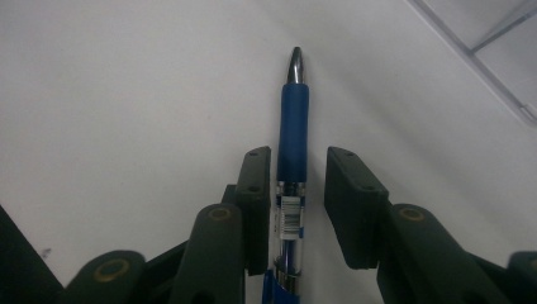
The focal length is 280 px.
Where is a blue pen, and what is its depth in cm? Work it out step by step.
Location: (283, 284)
Endpoints: (278, 175), (306, 176)
Apparent size = √((306 - 278)² + (176 - 175)²) = 28 px
Physical size ≈ 1.1 cm
Depth = focal length · physical size / apparent size = 280 · 1.1 / 28 = 11.0 cm
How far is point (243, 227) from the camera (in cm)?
6.8
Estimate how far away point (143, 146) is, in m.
0.122
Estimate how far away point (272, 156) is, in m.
0.118
